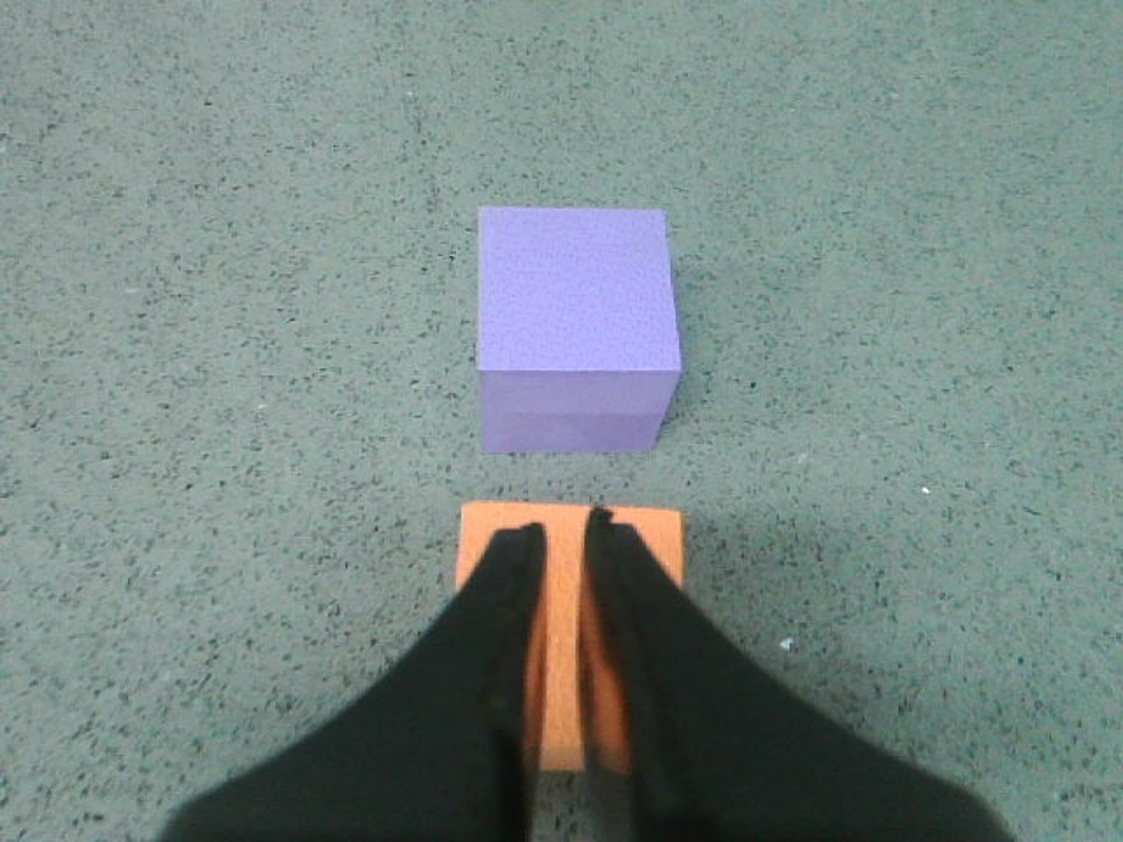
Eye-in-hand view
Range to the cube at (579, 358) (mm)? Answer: Roughly 252mm from the viewpoint.
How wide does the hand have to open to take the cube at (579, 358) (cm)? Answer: Around 6cm, I'd say.
